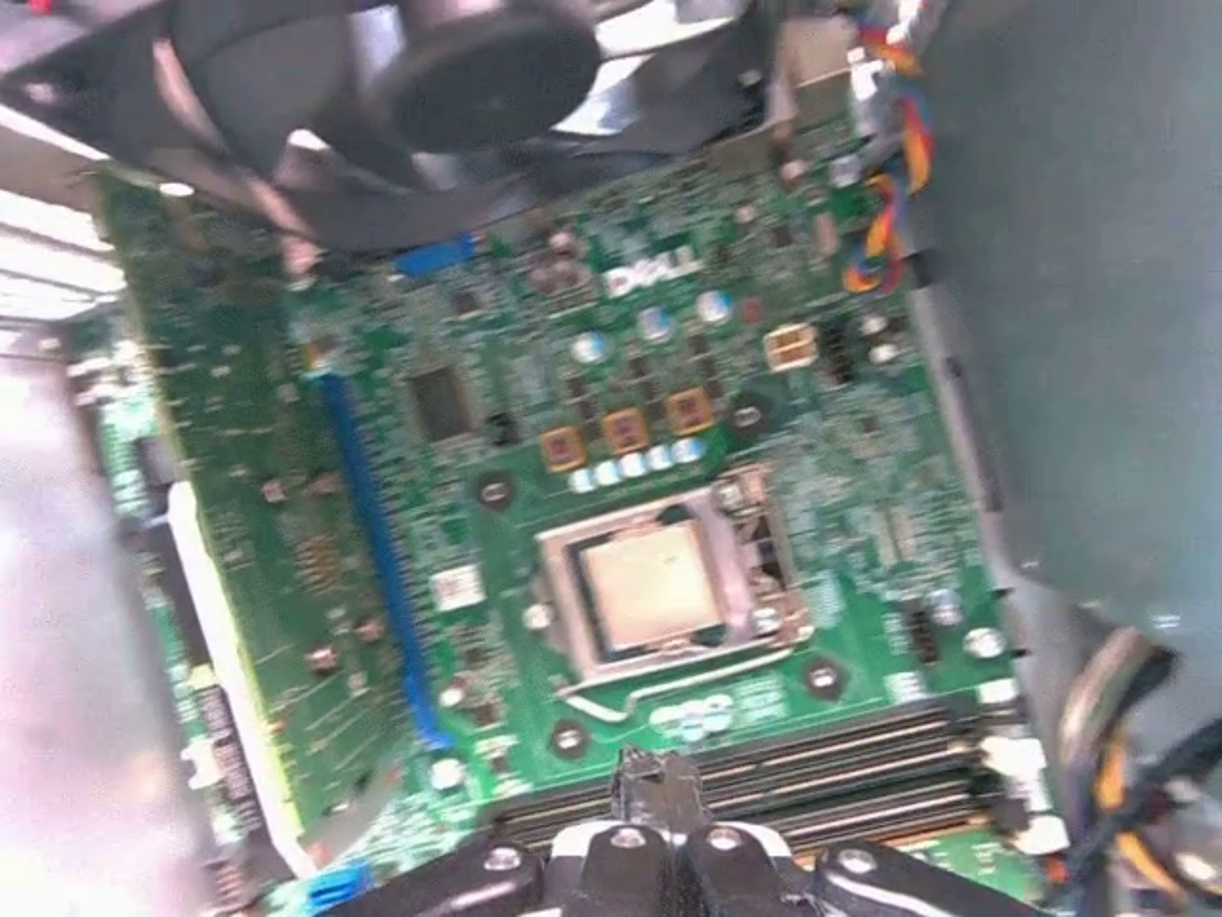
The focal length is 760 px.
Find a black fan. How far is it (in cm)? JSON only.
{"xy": [449, 67], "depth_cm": 10.5}
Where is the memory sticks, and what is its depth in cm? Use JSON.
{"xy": [841, 755], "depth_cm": 20.5}
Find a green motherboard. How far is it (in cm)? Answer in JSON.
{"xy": [804, 442], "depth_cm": 20.8}
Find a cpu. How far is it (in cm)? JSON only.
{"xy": [650, 585], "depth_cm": 20.9}
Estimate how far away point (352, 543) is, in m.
0.208
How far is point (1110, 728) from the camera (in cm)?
18.8
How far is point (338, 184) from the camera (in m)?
0.145
